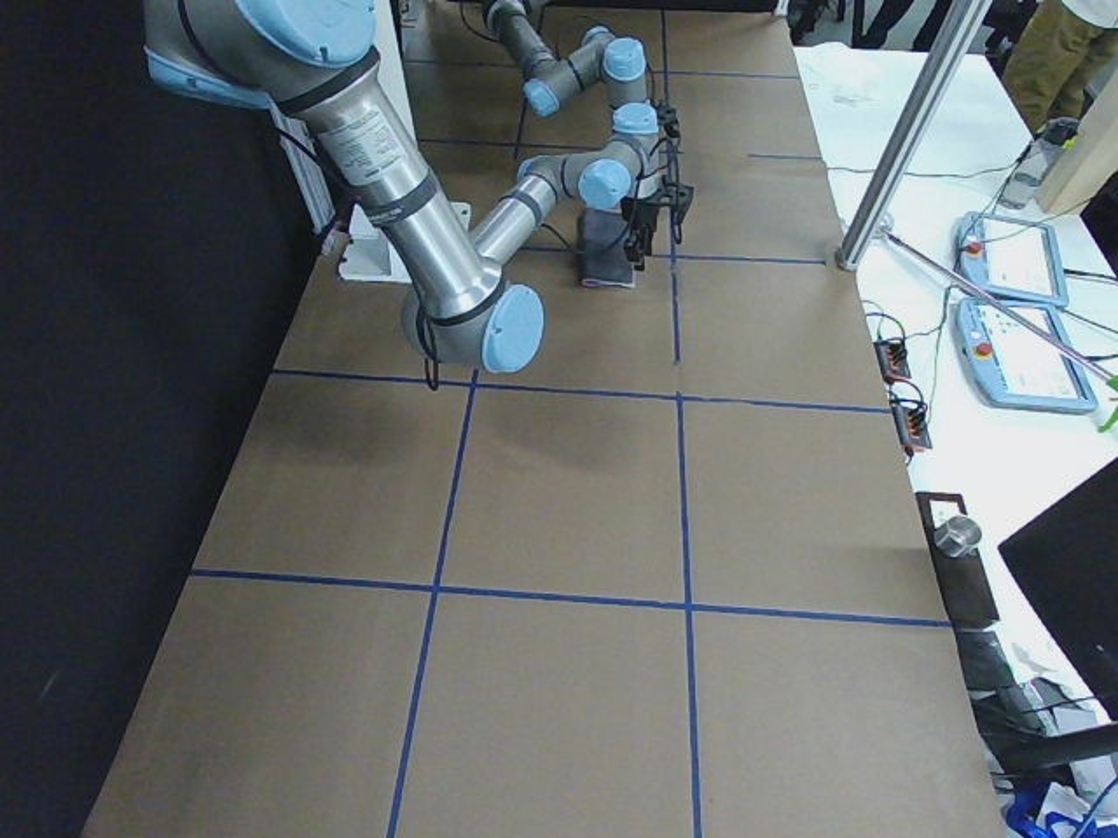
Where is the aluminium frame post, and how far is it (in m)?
(919, 114), 1.130 m
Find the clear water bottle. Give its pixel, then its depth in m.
(1022, 191), 1.628 m
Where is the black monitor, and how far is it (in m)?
(1066, 557), 0.879 m
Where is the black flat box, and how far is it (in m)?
(963, 583), 1.066 m
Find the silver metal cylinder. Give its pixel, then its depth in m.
(958, 536), 1.093 m
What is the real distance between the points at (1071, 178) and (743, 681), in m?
1.589
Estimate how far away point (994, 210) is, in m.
1.709
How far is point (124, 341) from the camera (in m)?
0.956
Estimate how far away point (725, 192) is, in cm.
161.5
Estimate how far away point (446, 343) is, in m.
0.862
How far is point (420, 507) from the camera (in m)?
1.107
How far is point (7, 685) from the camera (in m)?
0.802
